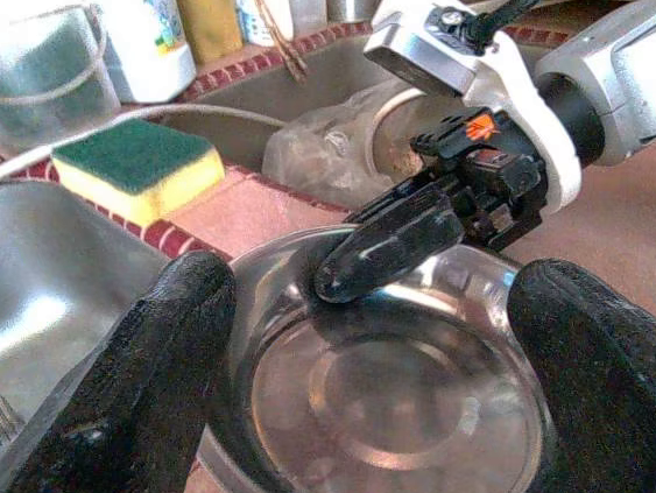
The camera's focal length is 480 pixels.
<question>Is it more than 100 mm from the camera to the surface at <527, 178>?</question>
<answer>yes</answer>
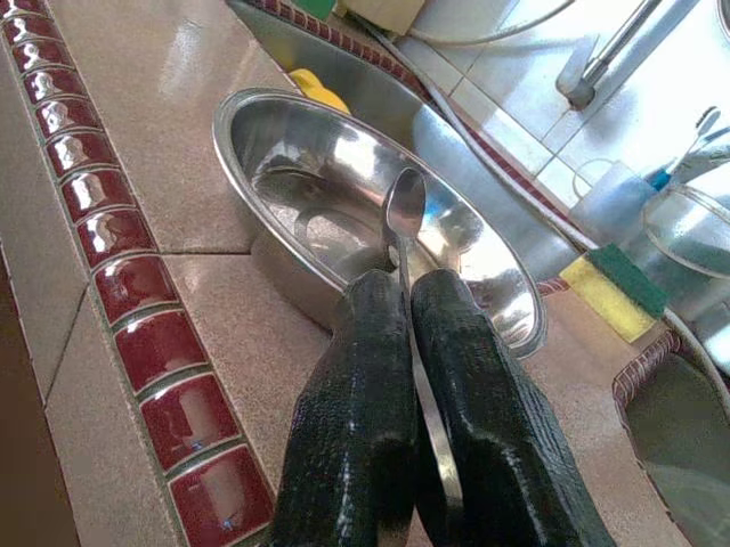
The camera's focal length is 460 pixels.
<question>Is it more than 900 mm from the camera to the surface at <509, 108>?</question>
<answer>no</answer>
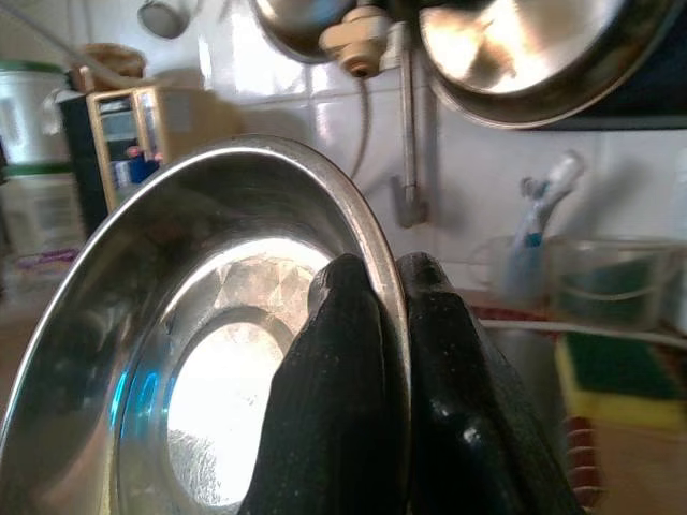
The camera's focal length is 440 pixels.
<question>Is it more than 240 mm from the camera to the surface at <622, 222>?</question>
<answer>yes</answer>
